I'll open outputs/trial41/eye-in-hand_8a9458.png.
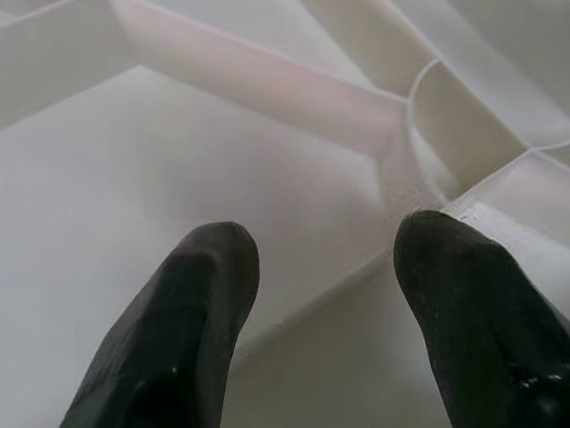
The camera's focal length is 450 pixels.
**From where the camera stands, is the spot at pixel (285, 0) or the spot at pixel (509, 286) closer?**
Should be the spot at pixel (509, 286).

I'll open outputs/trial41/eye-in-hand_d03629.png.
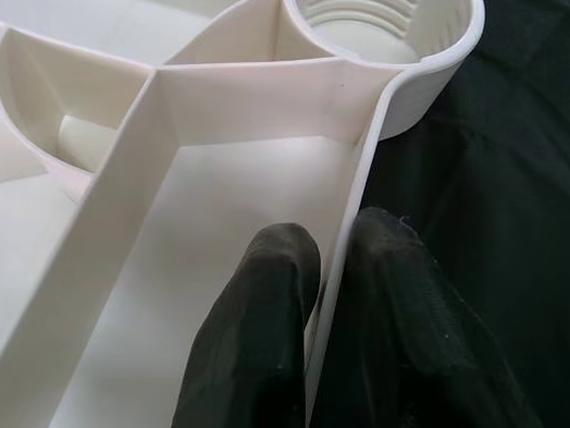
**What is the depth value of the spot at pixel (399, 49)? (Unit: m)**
The camera is 0.172 m from the spot at pixel (399, 49).

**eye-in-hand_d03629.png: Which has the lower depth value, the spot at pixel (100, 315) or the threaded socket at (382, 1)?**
I'd say the spot at pixel (100, 315).

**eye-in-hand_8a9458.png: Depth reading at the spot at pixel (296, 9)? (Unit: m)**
Approximately 0.189 m.

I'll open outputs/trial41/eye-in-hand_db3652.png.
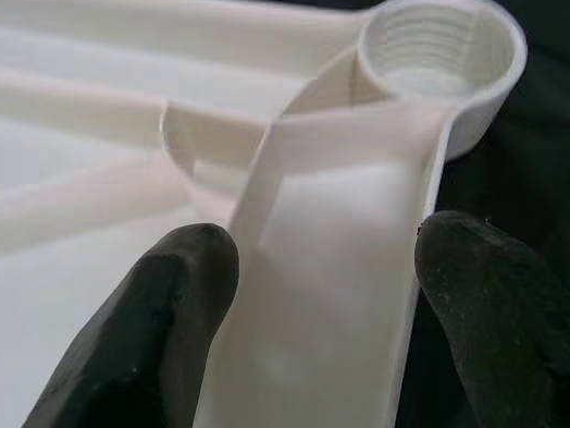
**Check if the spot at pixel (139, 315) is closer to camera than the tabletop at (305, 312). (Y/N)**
Y

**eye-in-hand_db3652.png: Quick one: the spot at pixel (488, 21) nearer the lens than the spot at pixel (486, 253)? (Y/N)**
N

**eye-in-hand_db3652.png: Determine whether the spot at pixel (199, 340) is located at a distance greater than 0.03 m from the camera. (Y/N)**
Y

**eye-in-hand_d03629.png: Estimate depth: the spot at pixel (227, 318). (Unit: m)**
Around 0.065 m.

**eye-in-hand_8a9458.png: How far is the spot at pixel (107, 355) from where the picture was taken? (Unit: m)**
The camera is 0.061 m from the spot at pixel (107, 355).

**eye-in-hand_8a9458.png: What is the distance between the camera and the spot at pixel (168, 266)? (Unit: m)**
I'd say 0.072 m.

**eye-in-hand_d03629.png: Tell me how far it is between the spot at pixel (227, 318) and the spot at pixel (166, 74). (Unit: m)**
Around 0.084 m, point to point.

